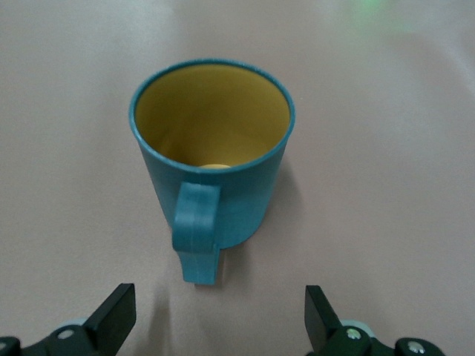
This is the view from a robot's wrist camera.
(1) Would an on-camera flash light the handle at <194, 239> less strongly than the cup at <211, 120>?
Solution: no
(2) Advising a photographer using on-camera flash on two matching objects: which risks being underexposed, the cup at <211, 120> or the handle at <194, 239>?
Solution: the cup
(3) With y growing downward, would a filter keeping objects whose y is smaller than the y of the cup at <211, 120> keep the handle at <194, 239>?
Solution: no
